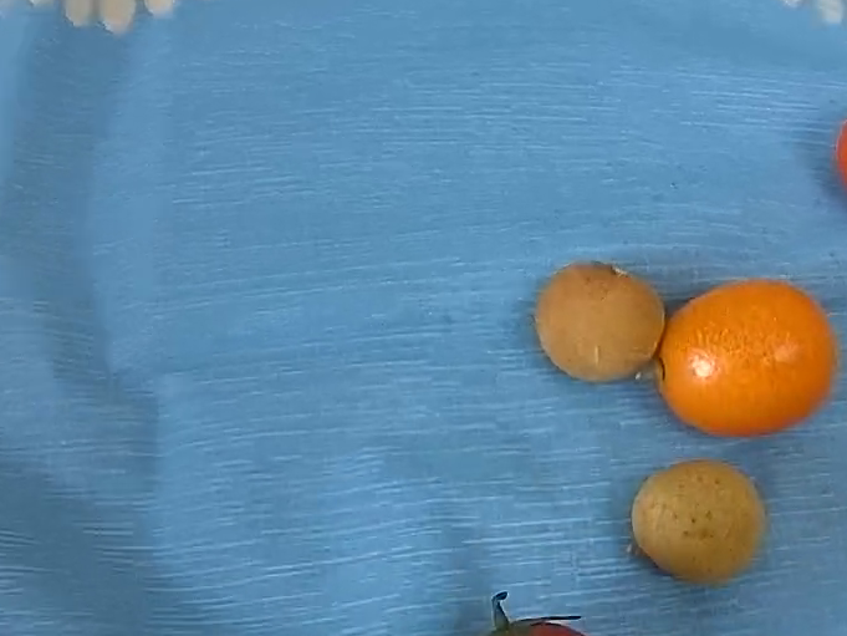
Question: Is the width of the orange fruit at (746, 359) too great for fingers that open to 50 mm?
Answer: No

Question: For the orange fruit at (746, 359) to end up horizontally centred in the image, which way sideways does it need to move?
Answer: Left

